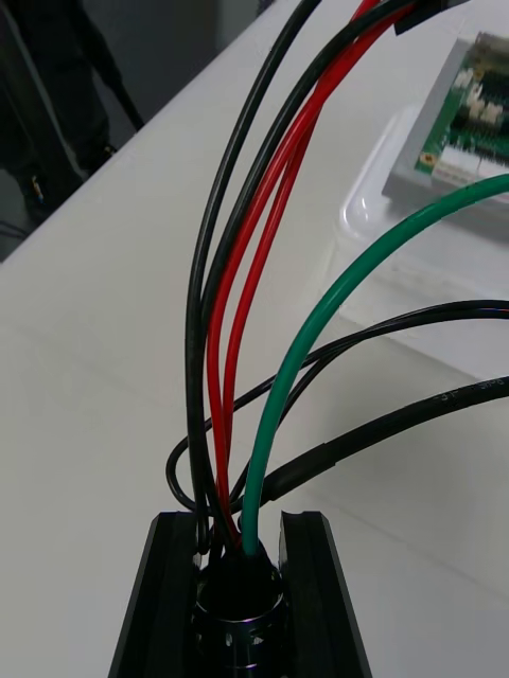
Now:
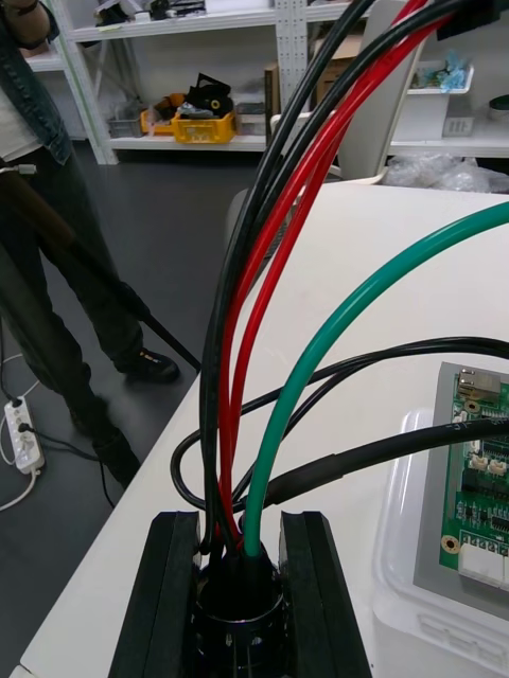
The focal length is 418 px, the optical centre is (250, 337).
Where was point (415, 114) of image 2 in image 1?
out of view
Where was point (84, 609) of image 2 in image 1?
[31, 273]
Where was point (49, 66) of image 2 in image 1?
out of view
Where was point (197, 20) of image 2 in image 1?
out of view
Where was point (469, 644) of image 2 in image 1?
[414, 281]
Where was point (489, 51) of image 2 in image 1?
out of view
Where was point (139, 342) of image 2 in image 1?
[104, 134]
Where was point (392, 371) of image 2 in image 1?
[383, 128]
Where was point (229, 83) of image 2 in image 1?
out of view
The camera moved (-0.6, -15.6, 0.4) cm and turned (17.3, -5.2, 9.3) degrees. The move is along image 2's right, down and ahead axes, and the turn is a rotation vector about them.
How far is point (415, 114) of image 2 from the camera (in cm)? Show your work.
Same point in image 1: out of view, so can't triangulate
Estimated depth ≈ 217.6 cm
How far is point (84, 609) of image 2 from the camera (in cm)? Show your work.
Same point in image 1: (31, 273)
Lens distortion: too large to triangulate
Estimated depth ≈ 35.8 cm
